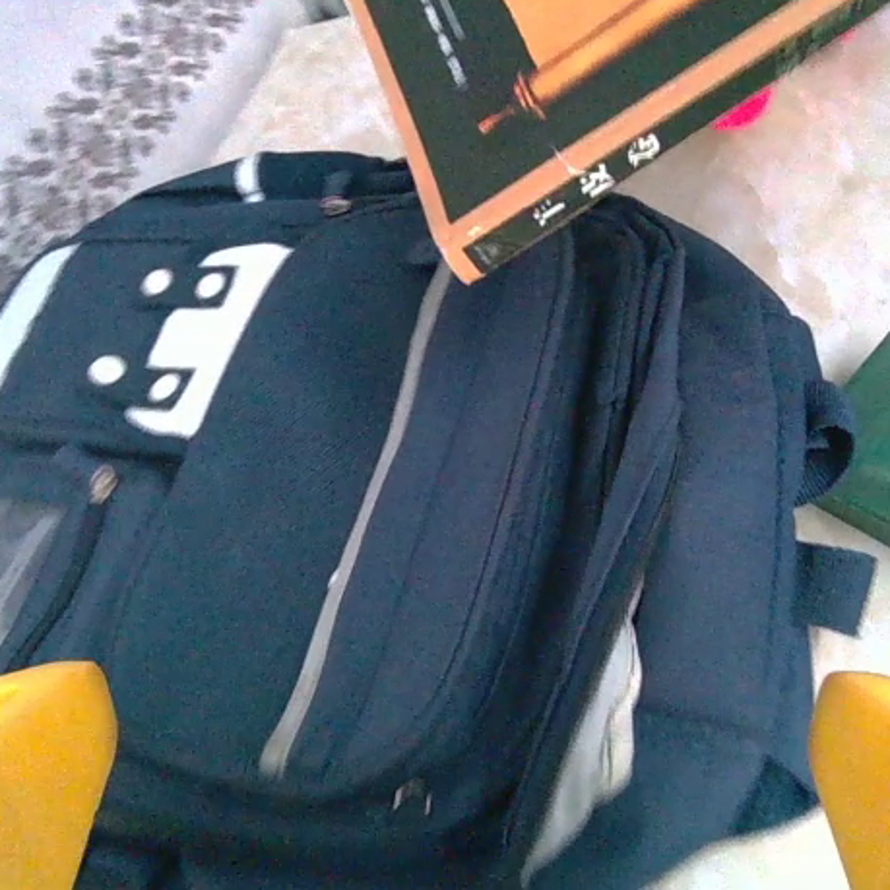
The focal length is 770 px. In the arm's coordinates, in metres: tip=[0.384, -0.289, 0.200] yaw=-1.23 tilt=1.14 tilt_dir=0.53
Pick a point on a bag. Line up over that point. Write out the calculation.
Bag: at (429, 540)
Spot straight below the gripper: (663, 864)
Gap right in the image ≈ -0.052 m
Gap up in the image ≈ 0.086 m
Image right, in the arm's axes = (cos(yaw), sin(yaw)) = (cos(-1.23), sin(-1.23)) = (0.334, -0.942)
Image up, in the arm's axes = (-sin(yaw), cos(yaw)) = (0.942, 0.334)
Move = gap right × image right + gap up × image up = -0.052 × (0.334, -0.942) + 0.086 × (0.942, 0.334) = (0.064, 0.078) m
New position = tip + move = (0.384, -0.289) + (0.064, 0.078) = (0.448, -0.211) m
Length of the move = √(0.064² + 0.078²) = 0.101 m
Already lined up (within 0.02 m)? 0.101 ≥ 0.02, so no
